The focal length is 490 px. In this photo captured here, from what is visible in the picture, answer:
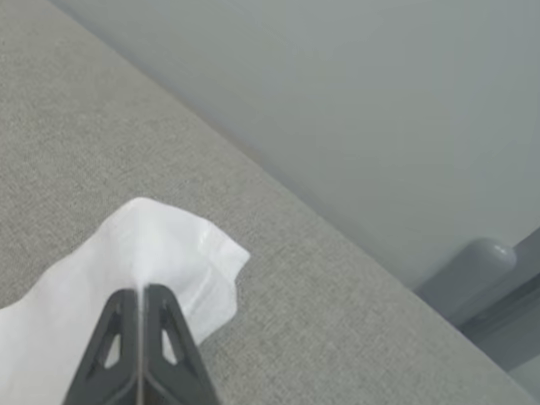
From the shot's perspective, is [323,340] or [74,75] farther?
[74,75]

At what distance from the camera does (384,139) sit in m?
0.481

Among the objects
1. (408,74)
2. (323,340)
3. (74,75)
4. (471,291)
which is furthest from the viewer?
(471,291)

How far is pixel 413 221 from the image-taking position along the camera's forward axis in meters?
0.508

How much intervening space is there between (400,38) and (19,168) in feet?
1.077

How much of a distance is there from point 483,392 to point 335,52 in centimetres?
31.1

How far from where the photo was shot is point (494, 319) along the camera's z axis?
0.521m

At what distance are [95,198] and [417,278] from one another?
397 mm

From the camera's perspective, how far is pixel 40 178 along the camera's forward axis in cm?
20.5

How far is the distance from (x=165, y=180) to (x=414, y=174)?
0.982 ft

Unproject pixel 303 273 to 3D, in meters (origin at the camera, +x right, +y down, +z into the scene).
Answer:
(0.014, 0.033, 0.237)

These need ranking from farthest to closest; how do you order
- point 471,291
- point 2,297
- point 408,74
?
point 471,291
point 408,74
point 2,297

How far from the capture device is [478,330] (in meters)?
0.532

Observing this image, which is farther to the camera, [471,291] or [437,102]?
[471,291]

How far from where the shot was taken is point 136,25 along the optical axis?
57.6 centimetres

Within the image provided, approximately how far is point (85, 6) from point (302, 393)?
0.584m

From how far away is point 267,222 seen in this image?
25.0 cm

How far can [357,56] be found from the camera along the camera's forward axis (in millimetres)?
456

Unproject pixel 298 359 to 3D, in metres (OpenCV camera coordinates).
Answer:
(0.011, 0.062, 0.204)

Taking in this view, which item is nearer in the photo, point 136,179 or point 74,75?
point 136,179

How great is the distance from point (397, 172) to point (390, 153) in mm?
20

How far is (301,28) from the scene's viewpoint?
47.1 centimetres

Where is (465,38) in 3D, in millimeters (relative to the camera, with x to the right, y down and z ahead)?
(136, -118, 408)
